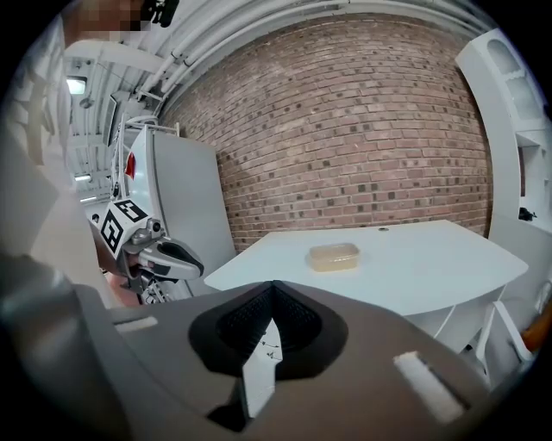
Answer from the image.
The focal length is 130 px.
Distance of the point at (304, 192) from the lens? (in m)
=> approx. 0.805 meters
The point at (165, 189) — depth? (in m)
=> approx. 0.570 meters
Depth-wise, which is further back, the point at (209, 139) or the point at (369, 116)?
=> the point at (209, 139)
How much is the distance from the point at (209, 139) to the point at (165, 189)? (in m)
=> approx. 0.705 meters
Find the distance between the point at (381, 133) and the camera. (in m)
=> approx. 0.540 meters
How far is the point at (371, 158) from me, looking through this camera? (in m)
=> approx. 0.604 meters
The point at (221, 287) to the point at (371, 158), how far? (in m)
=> approx. 0.953 meters
